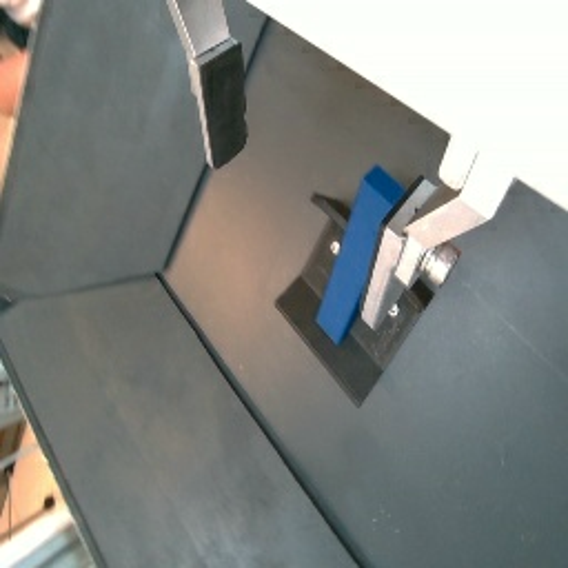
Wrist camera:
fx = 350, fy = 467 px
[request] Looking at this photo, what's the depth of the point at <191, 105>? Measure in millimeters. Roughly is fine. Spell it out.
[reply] four hundred nineteen millimetres
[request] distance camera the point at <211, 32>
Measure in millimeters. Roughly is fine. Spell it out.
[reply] one hundred thirty-eight millimetres
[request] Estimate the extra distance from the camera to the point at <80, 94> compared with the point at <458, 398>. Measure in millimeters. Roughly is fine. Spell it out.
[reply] seventy millimetres
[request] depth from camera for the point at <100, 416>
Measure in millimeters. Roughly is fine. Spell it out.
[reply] four hundred thirty-two millimetres
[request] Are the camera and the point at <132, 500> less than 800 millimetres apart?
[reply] yep
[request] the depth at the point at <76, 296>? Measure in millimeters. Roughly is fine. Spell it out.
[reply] four hundred ninety-four millimetres
